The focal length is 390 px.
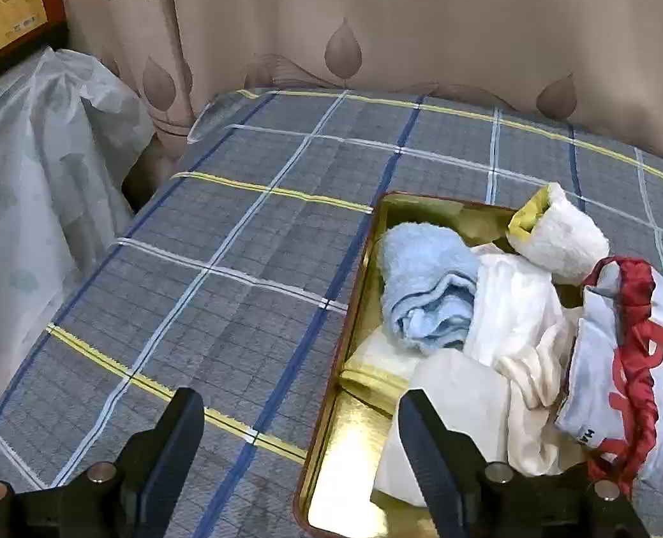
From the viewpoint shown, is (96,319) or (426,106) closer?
(96,319)

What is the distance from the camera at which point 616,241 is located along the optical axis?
0.316m

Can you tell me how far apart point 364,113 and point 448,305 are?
340 millimetres

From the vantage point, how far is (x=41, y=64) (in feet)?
1.633

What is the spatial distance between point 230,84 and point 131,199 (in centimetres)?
49.8

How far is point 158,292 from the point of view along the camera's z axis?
0.969 ft

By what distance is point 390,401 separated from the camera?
21.0 cm

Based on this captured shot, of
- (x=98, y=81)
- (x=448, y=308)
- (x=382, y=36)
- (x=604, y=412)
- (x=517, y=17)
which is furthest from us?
(x=98, y=81)

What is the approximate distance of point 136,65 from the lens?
45.7cm

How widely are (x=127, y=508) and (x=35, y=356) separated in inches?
11.22

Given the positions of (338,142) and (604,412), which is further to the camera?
(338,142)

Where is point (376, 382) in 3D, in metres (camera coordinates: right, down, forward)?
(0.026, 0.063, 0.211)

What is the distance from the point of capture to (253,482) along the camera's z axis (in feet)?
0.650

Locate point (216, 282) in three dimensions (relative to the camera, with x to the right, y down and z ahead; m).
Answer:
(-0.091, 0.010, 0.300)

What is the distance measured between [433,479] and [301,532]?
0.141 m

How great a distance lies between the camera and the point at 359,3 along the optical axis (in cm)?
41.2

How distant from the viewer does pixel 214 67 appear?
49.0 centimetres

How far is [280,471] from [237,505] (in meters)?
0.033

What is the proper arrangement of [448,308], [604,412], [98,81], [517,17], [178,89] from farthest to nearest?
[98,81]
[178,89]
[517,17]
[448,308]
[604,412]

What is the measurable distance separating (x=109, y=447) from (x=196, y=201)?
248 millimetres

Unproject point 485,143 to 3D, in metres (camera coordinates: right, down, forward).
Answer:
(0.183, -0.148, 0.418)

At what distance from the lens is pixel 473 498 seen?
0.066m
